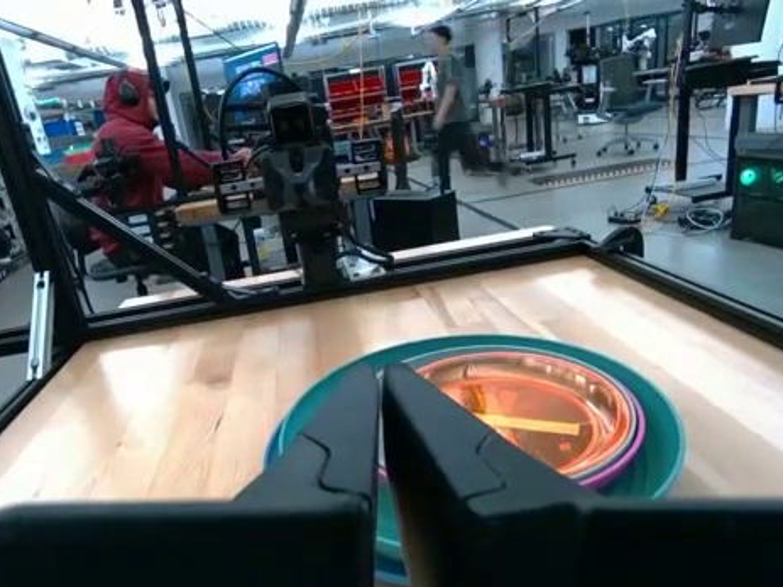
0.2 metres forward along the gripper axis — would that still leave it short of the green plate @ (x=646, y=479)? Yes or no?
no

Aligning with the green plate @ (x=646, y=479). Lateral correction? Vertical correction? Report lengths in m. Just the number. Positive means right and up.
[+0.152, -0.126]

